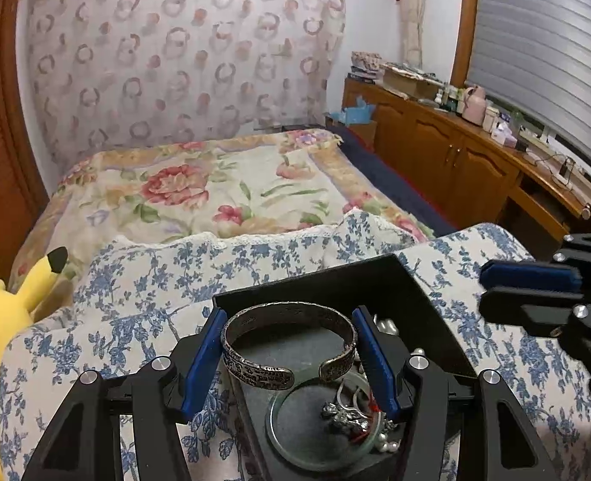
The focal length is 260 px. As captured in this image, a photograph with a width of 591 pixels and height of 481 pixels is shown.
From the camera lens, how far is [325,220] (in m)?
0.749

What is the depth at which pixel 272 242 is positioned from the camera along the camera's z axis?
2.069 ft

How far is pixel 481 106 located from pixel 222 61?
166.5 centimetres

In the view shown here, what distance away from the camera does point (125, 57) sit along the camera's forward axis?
1.104m

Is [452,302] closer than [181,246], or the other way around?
[452,302]

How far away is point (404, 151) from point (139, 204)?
4.929 ft

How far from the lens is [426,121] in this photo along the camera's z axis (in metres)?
1.293

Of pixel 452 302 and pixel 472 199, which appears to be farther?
pixel 472 199

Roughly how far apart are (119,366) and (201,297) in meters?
0.357

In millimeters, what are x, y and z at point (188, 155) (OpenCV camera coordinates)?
(-456, -367, 1019)

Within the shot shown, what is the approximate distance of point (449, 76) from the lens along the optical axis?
1.367 meters

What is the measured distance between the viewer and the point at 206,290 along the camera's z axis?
51.8cm

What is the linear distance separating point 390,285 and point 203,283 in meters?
0.439

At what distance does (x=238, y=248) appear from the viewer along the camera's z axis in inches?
24.13

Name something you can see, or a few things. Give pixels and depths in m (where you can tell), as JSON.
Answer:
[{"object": "glass bangle", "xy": [287, 446]}, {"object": "blue-flowered cushion", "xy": [129, 297], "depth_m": 0.430}, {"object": "black jewelry box", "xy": [410, 297], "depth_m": 0.166}, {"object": "silver cuff bangle", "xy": [287, 341]}]

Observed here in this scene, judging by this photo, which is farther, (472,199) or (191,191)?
(472,199)

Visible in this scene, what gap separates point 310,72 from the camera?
1678mm

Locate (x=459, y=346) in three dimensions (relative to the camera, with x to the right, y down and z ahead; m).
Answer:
(0.099, 0.063, 0.126)
